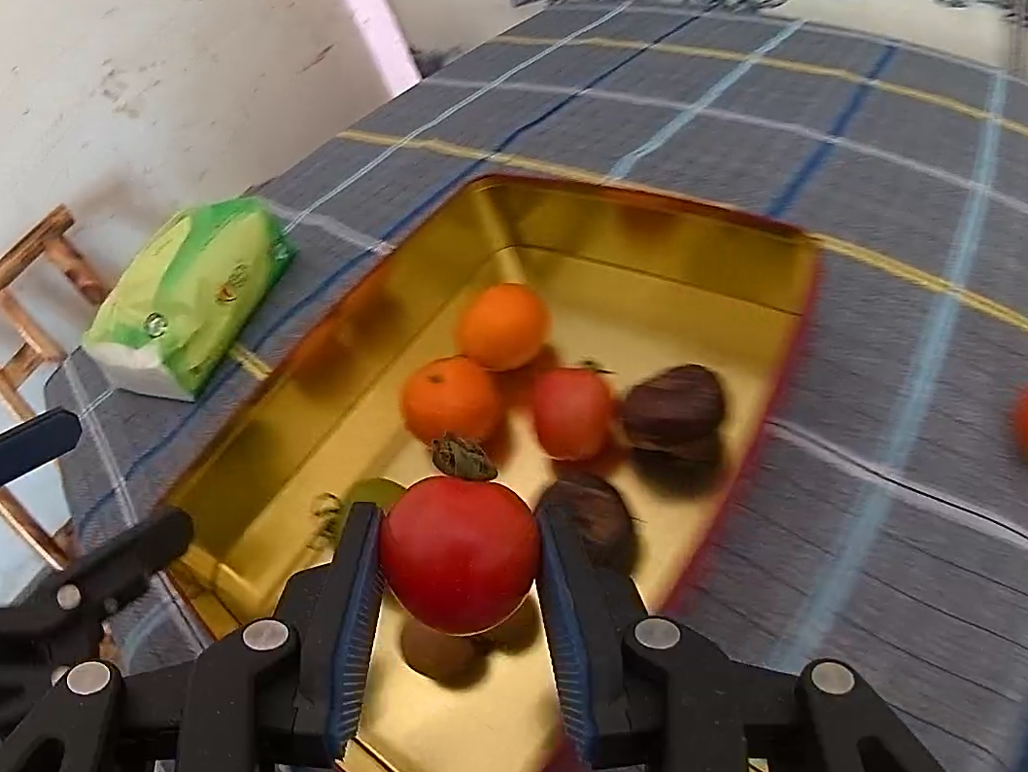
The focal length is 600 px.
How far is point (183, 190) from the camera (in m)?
0.941
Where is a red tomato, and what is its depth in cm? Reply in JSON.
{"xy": [459, 543], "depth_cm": 10.7}
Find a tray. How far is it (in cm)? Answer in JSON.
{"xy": [647, 284], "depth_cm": 27.3}
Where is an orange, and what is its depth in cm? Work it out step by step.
Position in the image: (501, 328)
Edge pixels: (472, 301), (537, 353)
Size in pixels = sqrt((537 - 472)^2 + (353 - 301)^2) = 83 px
Real size ≈ 3.5 cm
Distance = focal length * real size / size in pixels = 600 * 3.5 / 83 = 25.3 cm
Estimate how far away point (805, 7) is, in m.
0.498
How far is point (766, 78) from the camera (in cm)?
37.8
